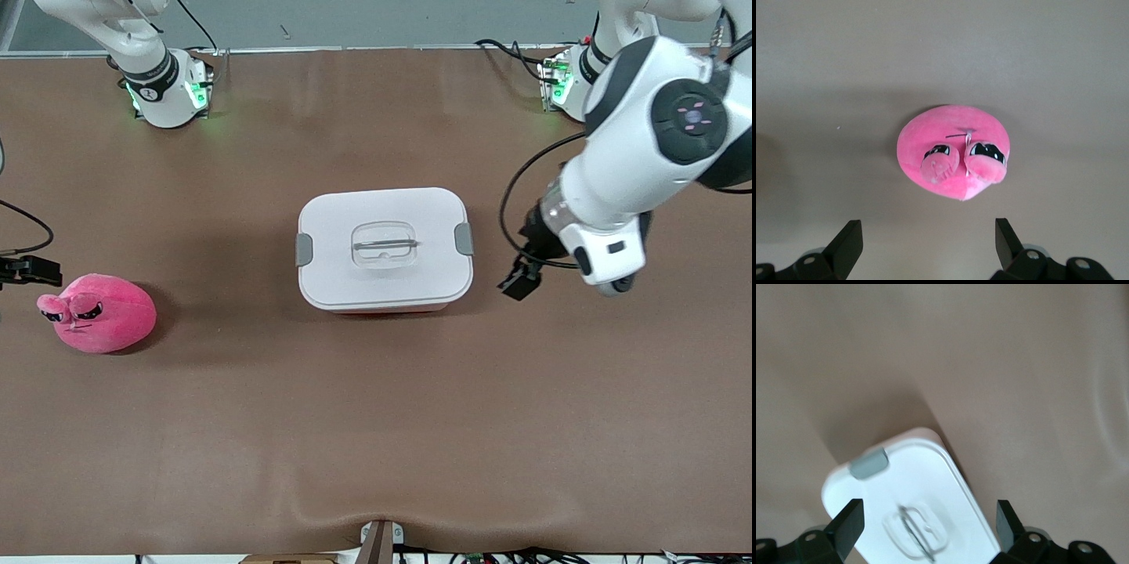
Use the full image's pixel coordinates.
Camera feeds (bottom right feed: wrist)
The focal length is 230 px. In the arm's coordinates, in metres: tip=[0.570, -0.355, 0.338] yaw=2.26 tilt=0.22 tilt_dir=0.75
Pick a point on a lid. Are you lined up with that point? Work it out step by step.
Lid: pixel (925, 482)
Spot straight below the gripper: (936, 407)
Error right in the picture ~ -0.020 m
Error up in the picture ~ -0.091 m
Picture right, in the arm's axes = (cos(yaw), sin(yaw)) = (cos(2.26), sin(2.26)) = (-0.636, 0.772)
Picture up, in the arm's axes = (-sin(yaw), cos(yaw)) = (-0.772, -0.636)
Move = error right * picture right + error up * picture up = -0.020 * (-0.636, 0.772) + (-0.091) * (-0.772, -0.636) = (0.083, 0.042) m
Goal = tip + move = (0.570, -0.355) + (0.083, 0.042) = (0.653, -0.313) m
Length of the move = sqrt(0.083**2 + 0.042**2) = 0.093 m
Lined up (within 0.02 m)? 0.093 >= 0.02, so no
